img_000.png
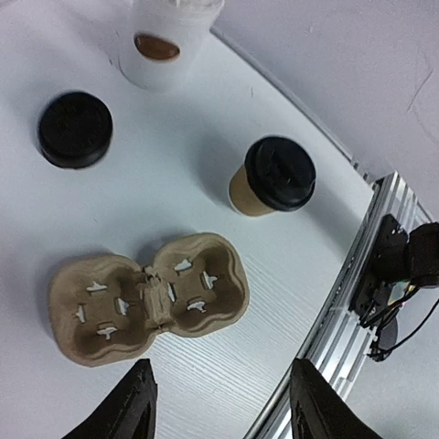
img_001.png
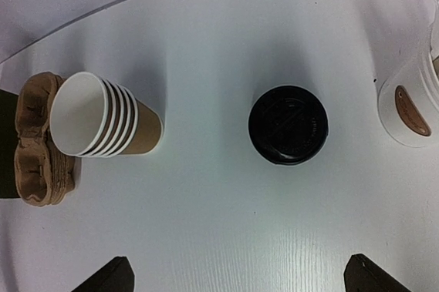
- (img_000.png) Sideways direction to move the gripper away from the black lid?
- Right.
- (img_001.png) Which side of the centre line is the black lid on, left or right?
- Right.
